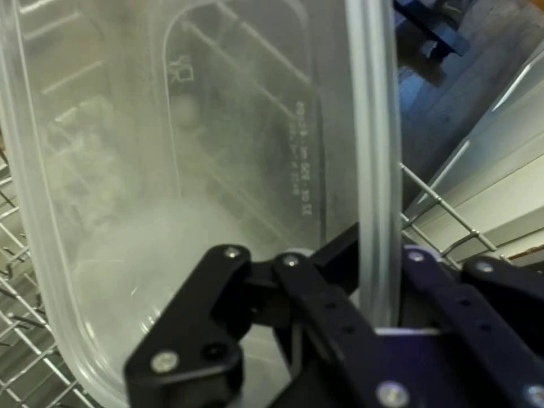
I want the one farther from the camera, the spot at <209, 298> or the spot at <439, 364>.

The spot at <209, 298>

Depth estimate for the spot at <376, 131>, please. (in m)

Roughly 0.13 m

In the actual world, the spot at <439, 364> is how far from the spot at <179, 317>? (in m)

Roughly 0.06 m

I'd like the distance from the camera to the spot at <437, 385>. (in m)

Roughly 0.08 m

